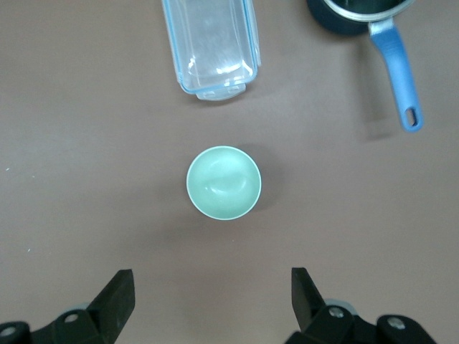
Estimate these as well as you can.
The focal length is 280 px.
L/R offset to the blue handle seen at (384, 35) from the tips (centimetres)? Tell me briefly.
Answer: 24.8 cm right.
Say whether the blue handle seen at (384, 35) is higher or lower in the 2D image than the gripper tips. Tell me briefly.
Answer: In the 2D image, the blue handle seen at (384, 35) appears higher than the gripper tips.
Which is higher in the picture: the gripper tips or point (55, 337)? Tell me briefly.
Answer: The gripper tips are higher in the picture.
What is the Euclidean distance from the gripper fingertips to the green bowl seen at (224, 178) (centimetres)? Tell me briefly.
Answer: Looks like 37.9 cm.
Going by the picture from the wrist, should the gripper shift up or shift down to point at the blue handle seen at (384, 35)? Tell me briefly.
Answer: Up, in the camera frame.
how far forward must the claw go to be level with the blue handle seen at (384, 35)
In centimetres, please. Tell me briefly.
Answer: Still 28.3 cm.
